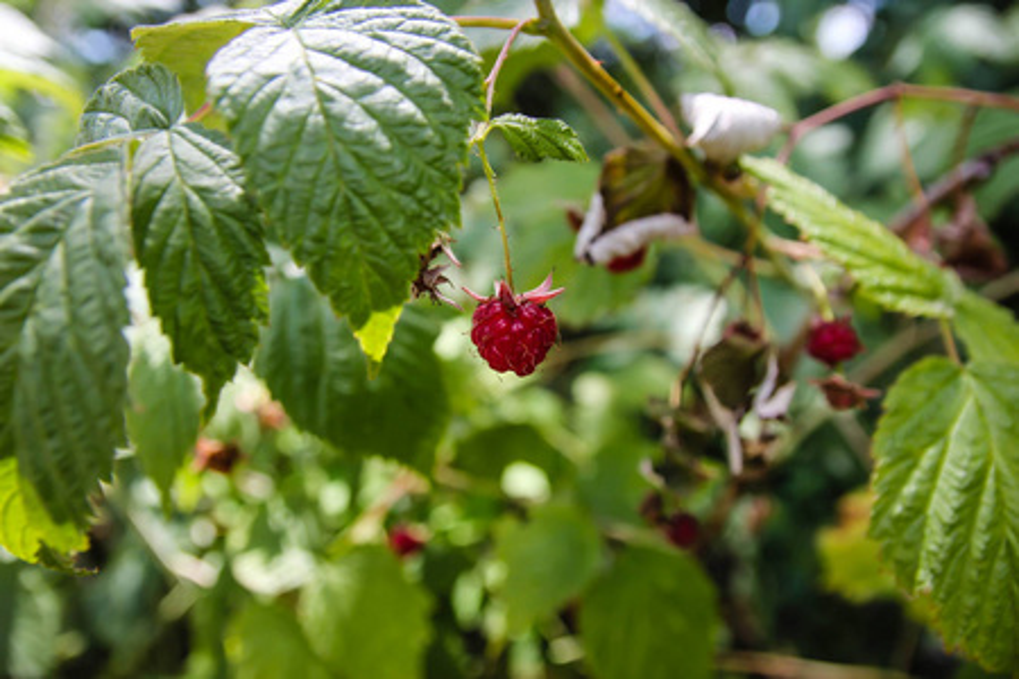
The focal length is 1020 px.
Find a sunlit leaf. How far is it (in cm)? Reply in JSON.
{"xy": [546, 562], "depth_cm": 33.1}
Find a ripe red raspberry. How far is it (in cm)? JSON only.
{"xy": [515, 327], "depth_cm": 18.3}
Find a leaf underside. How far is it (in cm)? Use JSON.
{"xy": [859, 243], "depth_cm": 23.2}
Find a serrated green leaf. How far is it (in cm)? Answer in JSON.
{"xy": [189, 222], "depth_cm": 16.4}
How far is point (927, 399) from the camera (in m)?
0.225
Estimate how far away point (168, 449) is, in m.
0.243
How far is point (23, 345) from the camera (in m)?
0.159
